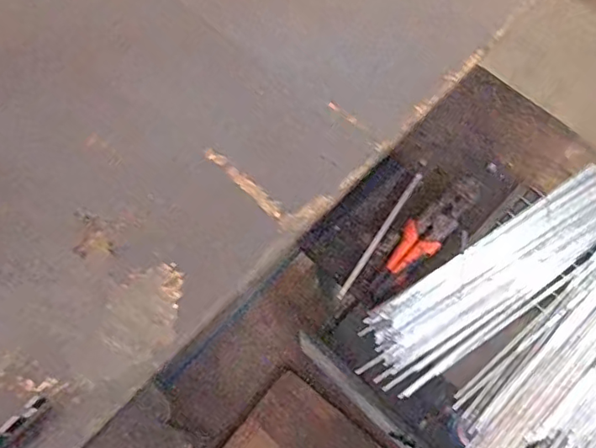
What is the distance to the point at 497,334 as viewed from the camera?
64.7cm

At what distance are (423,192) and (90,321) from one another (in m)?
0.422

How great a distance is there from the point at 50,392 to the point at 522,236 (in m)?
0.548

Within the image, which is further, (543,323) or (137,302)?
(543,323)

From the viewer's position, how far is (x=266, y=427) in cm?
132.5

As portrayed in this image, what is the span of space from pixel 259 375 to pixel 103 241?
85.8 centimetres

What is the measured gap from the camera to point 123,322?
0.542 m

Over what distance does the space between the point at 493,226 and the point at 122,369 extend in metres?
0.464

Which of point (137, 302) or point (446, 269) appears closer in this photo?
point (137, 302)

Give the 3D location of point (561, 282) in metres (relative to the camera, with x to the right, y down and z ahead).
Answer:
(0.323, 0.072, 0.662)

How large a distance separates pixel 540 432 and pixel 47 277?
0.547 m

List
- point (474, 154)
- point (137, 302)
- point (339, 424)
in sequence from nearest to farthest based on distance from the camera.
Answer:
point (137, 302)
point (474, 154)
point (339, 424)

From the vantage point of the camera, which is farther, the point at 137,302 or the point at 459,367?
the point at 459,367

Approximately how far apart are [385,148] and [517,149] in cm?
26.1

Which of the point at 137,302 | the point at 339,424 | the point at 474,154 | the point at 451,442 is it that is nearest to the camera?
the point at 137,302

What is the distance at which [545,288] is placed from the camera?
66.0cm

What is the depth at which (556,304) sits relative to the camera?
65.2 cm

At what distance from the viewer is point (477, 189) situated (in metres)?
0.715

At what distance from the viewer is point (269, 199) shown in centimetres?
58.0

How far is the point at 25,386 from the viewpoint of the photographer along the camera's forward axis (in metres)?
0.527

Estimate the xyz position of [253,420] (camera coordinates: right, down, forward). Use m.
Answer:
(-0.105, 0.467, 1.329)

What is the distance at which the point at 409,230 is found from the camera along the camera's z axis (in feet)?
2.283

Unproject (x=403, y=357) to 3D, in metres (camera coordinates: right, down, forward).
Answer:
(0.125, 0.157, 0.646)
